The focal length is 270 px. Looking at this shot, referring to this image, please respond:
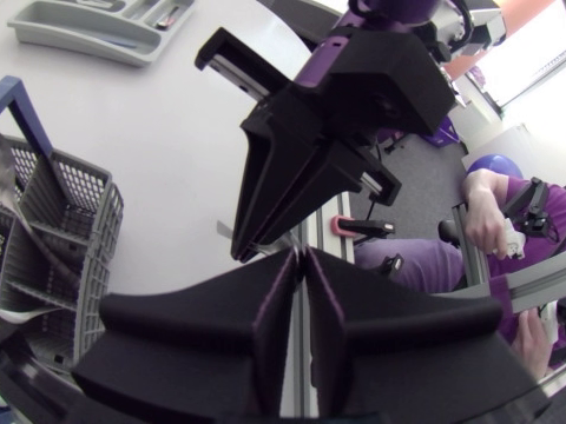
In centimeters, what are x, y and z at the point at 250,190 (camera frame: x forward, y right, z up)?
(14.2, -1.7, 1.1)

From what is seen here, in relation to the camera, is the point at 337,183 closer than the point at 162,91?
Yes

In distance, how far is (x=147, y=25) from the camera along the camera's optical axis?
37.0cm

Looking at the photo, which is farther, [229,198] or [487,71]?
[487,71]

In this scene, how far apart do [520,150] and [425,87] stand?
11.432 ft

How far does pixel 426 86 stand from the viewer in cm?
9.0

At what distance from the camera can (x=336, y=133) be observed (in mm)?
142

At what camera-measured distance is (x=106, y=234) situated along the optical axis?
0.19 meters

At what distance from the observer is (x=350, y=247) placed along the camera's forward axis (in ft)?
1.24

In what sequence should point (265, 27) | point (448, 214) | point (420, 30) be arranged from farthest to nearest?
point (448, 214)
point (265, 27)
point (420, 30)

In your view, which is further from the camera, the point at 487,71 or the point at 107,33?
the point at 487,71

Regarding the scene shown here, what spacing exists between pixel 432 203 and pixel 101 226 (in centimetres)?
236.2

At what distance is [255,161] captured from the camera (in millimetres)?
141

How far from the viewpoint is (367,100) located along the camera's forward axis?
0.11 meters

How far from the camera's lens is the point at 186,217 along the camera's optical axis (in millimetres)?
319

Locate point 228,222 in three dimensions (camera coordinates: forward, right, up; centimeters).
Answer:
(34.5, -7.2, -1.4)

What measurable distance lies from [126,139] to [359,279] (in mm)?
355

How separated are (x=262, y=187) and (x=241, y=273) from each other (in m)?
0.07

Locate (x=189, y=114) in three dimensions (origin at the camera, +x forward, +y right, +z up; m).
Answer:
(0.372, -0.146, 0.146)

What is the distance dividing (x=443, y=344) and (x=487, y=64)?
146.31 inches

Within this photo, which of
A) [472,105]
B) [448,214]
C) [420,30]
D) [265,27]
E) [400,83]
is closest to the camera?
[400,83]

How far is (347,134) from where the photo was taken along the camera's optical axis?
0.14 metres

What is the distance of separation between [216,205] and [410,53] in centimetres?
30.0
